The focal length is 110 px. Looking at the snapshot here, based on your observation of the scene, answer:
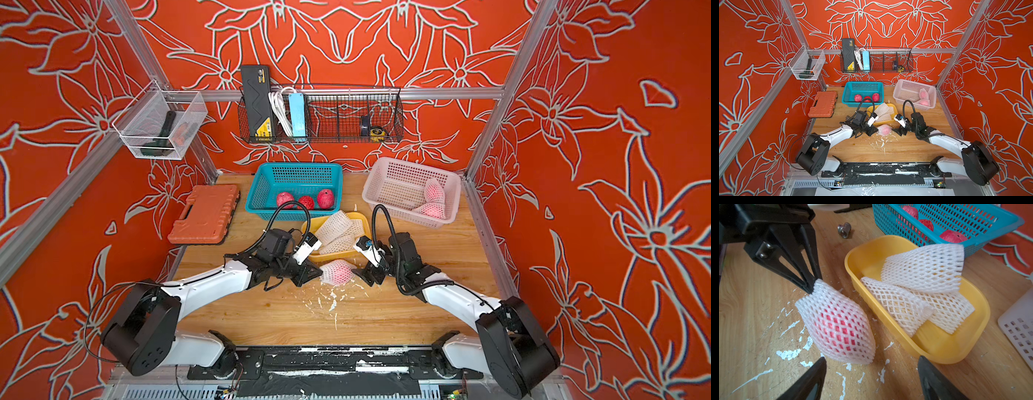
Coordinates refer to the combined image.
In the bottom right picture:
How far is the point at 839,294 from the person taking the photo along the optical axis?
0.148 meters

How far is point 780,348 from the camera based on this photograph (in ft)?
0.613

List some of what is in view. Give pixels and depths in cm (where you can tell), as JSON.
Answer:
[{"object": "small metal fitting", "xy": [844, 230], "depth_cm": 34.5}, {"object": "yellow tray", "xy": [940, 353]}]

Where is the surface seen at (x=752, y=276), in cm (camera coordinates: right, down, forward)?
(-28.5, -5.2, 26.1)

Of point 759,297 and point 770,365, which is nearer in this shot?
point 770,365

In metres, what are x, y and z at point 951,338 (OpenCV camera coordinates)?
(0.142, 0.066, 0.198)

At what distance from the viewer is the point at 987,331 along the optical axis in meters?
0.223

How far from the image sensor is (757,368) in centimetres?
17.1

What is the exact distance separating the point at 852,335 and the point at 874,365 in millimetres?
83

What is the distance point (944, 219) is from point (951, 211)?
25 millimetres

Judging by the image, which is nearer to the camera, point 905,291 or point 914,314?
point 914,314

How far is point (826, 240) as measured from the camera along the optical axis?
1.153ft

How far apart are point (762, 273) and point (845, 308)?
27.7 centimetres

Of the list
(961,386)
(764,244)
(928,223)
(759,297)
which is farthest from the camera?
(928,223)

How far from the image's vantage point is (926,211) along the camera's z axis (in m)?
0.432

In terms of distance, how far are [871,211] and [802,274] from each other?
0.468 meters

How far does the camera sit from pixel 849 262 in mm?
221

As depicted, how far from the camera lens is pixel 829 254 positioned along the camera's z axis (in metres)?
0.317
